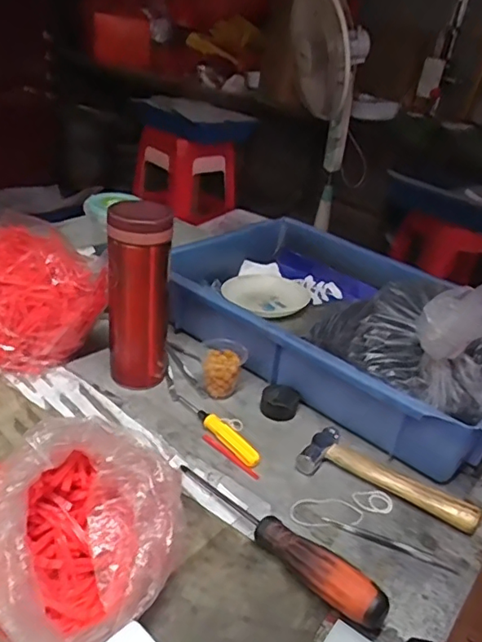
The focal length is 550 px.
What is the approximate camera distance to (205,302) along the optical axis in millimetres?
622

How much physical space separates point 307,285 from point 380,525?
45.5cm

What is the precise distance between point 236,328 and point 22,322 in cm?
22.2

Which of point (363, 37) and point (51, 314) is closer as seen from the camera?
point (51, 314)

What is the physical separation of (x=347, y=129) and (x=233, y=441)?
6.853 ft

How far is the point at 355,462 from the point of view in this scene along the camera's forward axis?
50.6 centimetres

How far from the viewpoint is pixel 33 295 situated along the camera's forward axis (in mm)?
546

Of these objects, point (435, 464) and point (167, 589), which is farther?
point (435, 464)

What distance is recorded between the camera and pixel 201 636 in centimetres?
35.0

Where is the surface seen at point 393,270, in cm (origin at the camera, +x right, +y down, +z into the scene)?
(21.1, -7.0, 77.1)

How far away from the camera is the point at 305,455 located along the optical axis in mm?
515

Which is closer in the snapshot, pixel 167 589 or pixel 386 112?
pixel 167 589

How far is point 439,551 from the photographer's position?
1.425ft

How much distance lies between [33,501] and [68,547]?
41 millimetres

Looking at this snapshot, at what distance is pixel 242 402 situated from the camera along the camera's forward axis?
0.598 m

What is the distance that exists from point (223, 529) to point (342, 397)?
183 millimetres

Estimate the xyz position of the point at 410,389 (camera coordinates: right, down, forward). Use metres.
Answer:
(0.153, 0.062, 0.496)

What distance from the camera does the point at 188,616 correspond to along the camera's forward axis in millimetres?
362

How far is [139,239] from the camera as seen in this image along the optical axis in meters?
0.507

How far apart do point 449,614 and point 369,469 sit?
0.137 m

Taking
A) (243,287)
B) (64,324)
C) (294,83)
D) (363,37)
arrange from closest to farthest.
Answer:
(64,324) → (243,287) → (363,37) → (294,83)

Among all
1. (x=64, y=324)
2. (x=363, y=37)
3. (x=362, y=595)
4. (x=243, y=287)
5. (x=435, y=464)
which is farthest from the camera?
(x=363, y=37)

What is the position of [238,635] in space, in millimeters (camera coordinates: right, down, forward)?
(-2, 209, 356)
